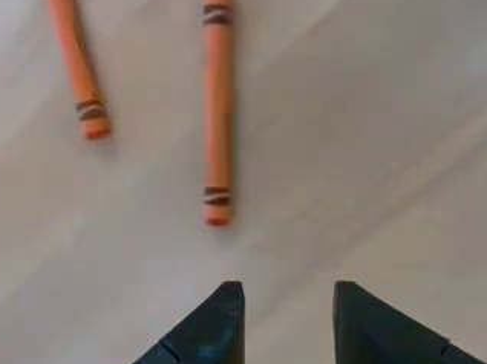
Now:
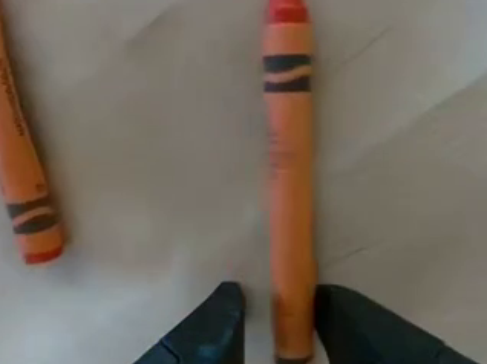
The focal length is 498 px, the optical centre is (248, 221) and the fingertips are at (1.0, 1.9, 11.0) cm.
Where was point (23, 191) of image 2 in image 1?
[85, 95]
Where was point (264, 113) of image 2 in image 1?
[202, 37]
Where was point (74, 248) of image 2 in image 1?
[113, 135]
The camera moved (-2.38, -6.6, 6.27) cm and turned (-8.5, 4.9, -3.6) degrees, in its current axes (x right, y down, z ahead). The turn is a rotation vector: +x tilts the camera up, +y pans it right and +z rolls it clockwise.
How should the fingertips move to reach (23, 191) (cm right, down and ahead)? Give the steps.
Match in image 1: (85, 95)
Lens distortion: small
Without the rotation = (85, 95) rotated by (8.5, -4.9, 3.6) degrees = (38, -6)
Shift in y = -6 - 191 = -197 px
Pixels from centre = -6 - 221 = -227 px
Depth = (focal length * move down - pixels from centre * move ahead) / shift = (498 * (-6.6) - (-227) * 6.27) / (-197) = (-3286.8 - (-1423.29)) / (-197) = -1863.51 / (-197) = 9.5 cm
Right of the camera = (x - centre x) * depth / focal length = (23 - 248) * 9.5 / 498 = -4.3 cm
Down from the camera = (y - centre y) * depth / focal length = (191 - 221) * 9.5 / 498 = -0.6 cm
Offset = (right, down, depth) - fingertips = (-4.3, -0.6, 9.5) - (1.0, 1.9, 11.0) = (-5.3, -2.5, -1.5) cm
Between the fingers? no
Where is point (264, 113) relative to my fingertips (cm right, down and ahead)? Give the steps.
Match in image 1: (202, 37)
Lens distortion: small
Without the rotation = (202, 37) rotated by (8.5, -4.9, 3.6) degrees = (169, -59)
Shift in y = -59 - 113 = -172 px
Pixels from centre = -59 - 221 = -280 px
Depth = (focal length * move down - pixels from centre * move ahead) / shift = (498 * (-6.6) - (-280) * 6.27) / (-172) = (-3286.8 - (-1755.6)) / (-172) = -1531.2 / (-172) = 8.9 cm
Right of the camera = (x - centre x) * depth / focal length = (264 - 248) * 8.9 / 498 = 0.3 cm
Down from the camera = (y - centre y) * depth / focal length = (113 - 221) * 8.9 / 498 = -1.9 cm
Offset = (right, down, depth) - fingertips = (0.3, -1.9, 8.9) - (1.0, 1.9, 11.0) = (-0.7, -3.8, -2.1) cm
Between the fingers? no
